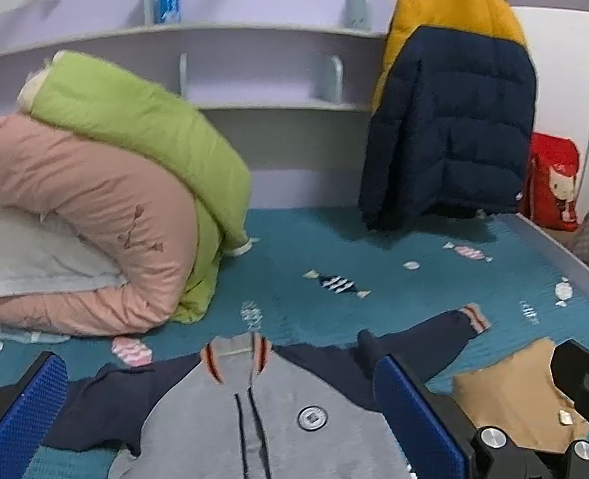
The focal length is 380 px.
[request] Nearer to camera: pixel (264, 70), or pixel (170, 199)?
[reply] Pixel (170, 199) is the nearer one.
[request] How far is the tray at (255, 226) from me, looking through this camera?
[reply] This photo doesn't show any tray.
[request] If I'm looking through this camera, how far away is pixel (115, 321)?
[reply] That's 67.3cm.
[request] At what distance from the camera does the rolled pink quilt at (91, 215) appear?
[reply] 62.6cm or so.
[request] Find the depth of the rolled lime-green quilt at (141, 128).
[reply] 70.9cm from the camera.
